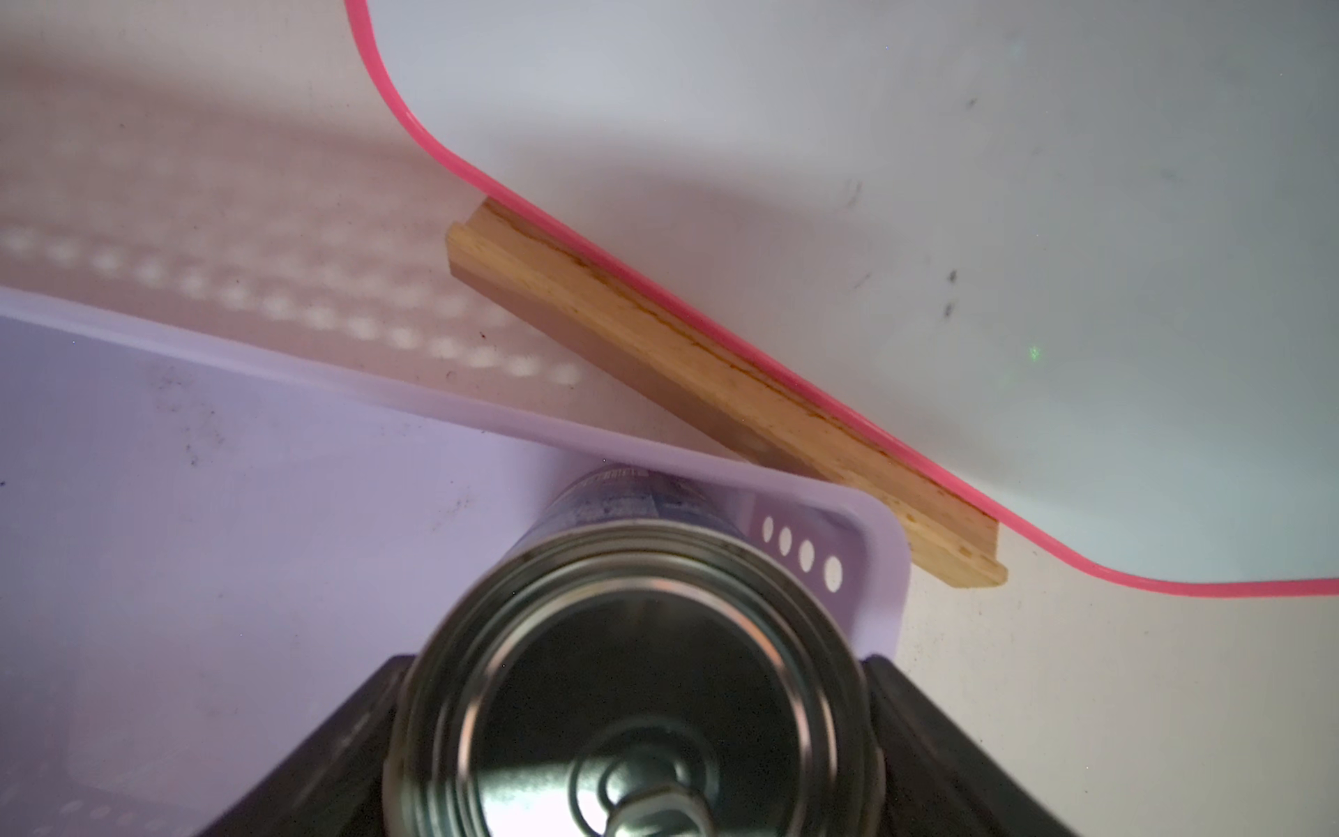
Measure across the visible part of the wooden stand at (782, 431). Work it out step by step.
Physical span ≈ 18.9 cm
Opposite edges: (452, 226), (1007, 572)
Apparent span = √((1007 - 452)² + (572 - 226)²) = 654 px
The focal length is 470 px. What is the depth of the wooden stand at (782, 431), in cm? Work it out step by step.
Depth = focal length × physical span / apparent span = 470 × 18.9 / 654 = 13.6 cm
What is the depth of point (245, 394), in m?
0.182
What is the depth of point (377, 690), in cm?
8.2
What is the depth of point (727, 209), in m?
0.108
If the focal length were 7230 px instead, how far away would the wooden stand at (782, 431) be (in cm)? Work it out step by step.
Depth = focal length × physical span / apparent span = 7230 × 18.9 / 654 = 208.9 cm
